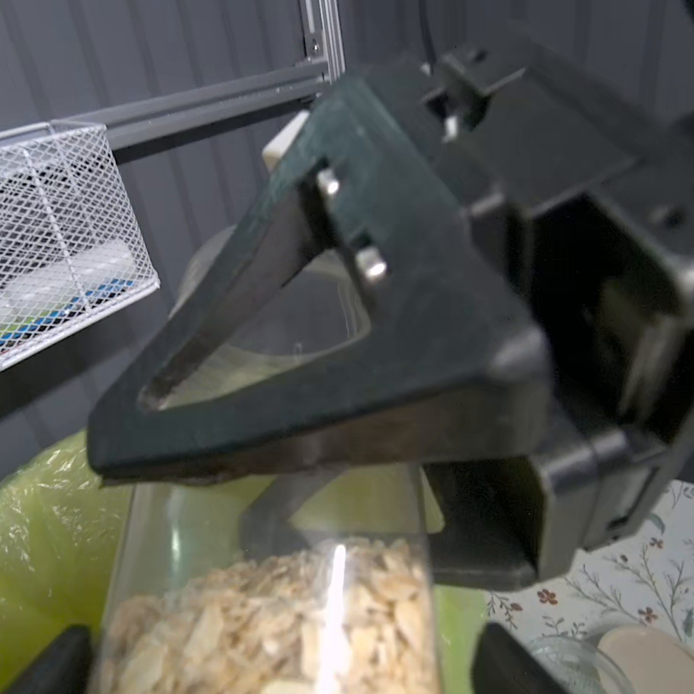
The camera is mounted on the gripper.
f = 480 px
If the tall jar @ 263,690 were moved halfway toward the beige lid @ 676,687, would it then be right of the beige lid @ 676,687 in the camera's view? no
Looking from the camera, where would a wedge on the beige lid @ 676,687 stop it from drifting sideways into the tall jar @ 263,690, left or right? left
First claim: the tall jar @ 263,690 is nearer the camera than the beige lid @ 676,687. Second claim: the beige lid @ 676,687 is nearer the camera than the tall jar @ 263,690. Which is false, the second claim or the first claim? the second claim
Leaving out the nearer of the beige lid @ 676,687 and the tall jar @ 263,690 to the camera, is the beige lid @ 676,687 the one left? yes
